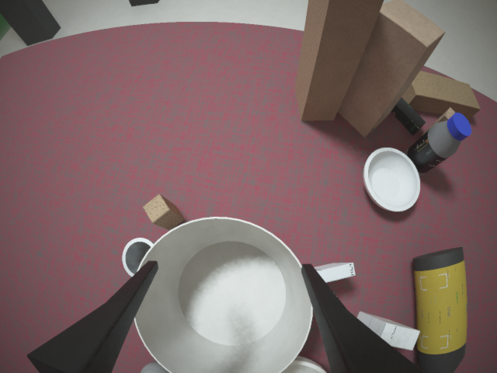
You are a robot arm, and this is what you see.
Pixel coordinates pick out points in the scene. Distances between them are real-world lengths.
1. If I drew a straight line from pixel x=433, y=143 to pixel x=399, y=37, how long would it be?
133 millimeters
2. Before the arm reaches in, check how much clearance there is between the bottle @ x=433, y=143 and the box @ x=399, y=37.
56 millimeters
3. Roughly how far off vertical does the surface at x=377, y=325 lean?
0°
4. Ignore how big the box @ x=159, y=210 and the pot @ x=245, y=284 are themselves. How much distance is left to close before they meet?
33 millimeters
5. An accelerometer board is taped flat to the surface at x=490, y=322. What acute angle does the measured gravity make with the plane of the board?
90°
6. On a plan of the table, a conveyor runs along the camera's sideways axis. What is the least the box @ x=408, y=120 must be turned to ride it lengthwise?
53°
